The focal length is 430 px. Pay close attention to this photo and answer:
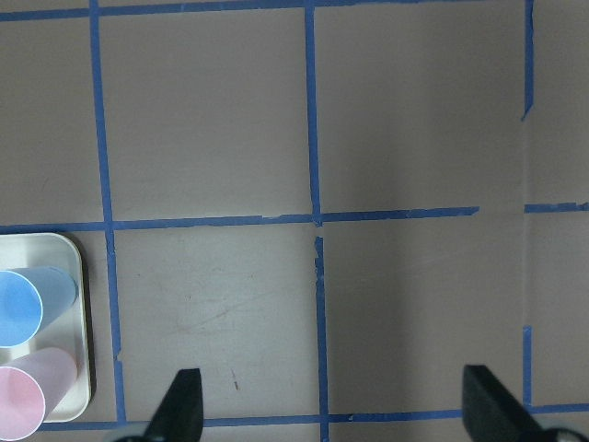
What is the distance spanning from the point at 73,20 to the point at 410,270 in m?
0.474

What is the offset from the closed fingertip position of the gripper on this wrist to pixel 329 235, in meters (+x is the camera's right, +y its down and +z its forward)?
(0.026, -0.043, 0.332)

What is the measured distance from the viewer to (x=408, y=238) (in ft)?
1.615

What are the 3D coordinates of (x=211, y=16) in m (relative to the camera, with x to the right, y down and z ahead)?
(-0.095, -0.229, 0.474)

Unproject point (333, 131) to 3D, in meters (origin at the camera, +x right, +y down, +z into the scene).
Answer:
(0.041, -0.104, 0.483)

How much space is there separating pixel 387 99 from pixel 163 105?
253mm

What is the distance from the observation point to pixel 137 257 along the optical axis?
1.625 feet

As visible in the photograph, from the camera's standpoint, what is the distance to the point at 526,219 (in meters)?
0.490

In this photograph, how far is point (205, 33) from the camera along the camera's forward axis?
1.559 feet

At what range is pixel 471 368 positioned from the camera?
0.460 feet

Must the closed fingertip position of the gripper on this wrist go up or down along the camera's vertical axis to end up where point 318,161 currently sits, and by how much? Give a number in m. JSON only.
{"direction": "up", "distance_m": 0.127}

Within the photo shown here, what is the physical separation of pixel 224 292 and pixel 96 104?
0.846 ft

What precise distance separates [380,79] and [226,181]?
0.682 feet

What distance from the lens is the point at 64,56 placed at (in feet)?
1.567

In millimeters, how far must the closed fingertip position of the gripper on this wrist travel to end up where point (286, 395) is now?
378

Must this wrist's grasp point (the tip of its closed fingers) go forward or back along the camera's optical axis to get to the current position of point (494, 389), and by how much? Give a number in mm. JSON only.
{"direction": "back", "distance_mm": 35}

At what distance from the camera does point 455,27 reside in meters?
0.474

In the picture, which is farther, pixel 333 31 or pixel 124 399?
pixel 124 399

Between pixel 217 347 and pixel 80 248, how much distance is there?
197mm

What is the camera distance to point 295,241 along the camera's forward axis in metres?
0.493

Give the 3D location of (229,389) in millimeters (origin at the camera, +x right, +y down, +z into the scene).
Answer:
(-80, 198, 507)

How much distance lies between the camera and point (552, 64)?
1.564ft

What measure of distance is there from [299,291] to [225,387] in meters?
0.145
